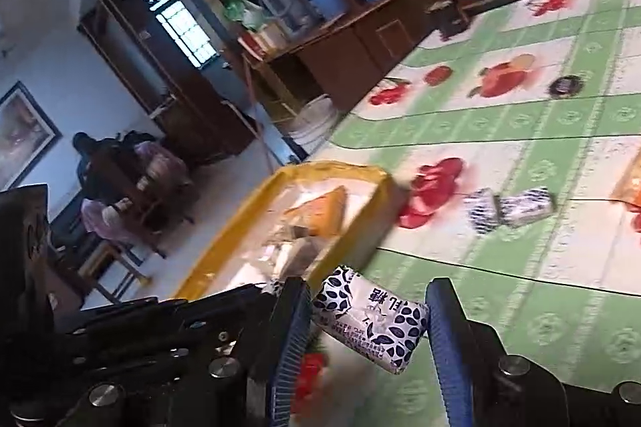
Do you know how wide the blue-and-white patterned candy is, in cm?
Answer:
2.0 centimeters.
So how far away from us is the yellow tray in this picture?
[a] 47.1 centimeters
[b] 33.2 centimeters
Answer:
[a]
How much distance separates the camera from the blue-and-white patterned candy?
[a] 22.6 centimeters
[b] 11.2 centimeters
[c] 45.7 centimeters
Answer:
[b]
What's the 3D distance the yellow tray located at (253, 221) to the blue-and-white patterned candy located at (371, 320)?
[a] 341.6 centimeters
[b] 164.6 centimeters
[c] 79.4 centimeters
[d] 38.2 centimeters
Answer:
[d]
